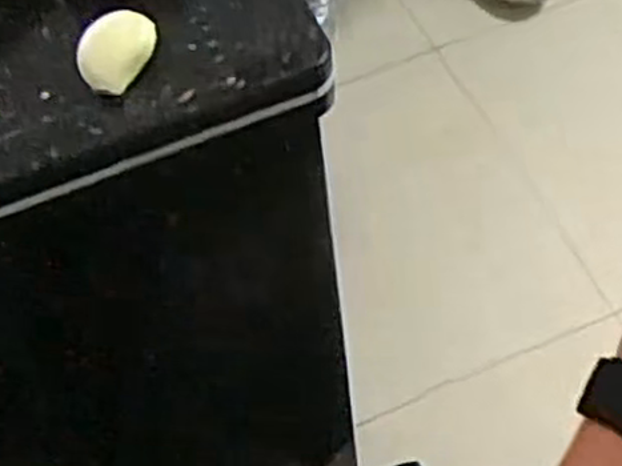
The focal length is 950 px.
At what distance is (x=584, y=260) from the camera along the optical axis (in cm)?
132.5

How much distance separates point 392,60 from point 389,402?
0.58 metres

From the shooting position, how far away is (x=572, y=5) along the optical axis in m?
1.54

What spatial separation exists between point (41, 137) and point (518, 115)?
115.8 centimetres

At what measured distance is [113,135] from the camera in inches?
14.49

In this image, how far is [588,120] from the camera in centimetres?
145.5

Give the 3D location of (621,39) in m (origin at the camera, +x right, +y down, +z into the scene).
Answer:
(0.508, -0.317, 1.549)

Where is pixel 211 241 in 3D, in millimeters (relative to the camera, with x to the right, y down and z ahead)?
(-92, 8, 884)

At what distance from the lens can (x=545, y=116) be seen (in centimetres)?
144.7

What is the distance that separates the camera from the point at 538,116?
1.45 meters

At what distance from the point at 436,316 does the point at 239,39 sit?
2.925ft

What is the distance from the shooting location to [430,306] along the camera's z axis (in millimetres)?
1247

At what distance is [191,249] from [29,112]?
0.51 meters

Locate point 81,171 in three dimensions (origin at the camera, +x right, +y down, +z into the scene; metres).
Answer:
(-0.088, -0.024, 0.370)

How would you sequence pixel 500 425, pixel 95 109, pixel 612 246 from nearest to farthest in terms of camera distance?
pixel 95 109 → pixel 500 425 → pixel 612 246

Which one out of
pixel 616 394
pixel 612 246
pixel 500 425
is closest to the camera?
pixel 616 394

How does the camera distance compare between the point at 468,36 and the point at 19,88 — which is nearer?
the point at 19,88

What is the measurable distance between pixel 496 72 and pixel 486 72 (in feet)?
0.05

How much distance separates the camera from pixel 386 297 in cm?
124.1

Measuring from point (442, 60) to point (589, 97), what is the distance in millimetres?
235

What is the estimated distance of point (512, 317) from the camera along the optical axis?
4.154 ft

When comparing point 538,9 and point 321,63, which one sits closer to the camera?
point 321,63

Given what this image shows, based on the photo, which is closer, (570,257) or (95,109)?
(95,109)
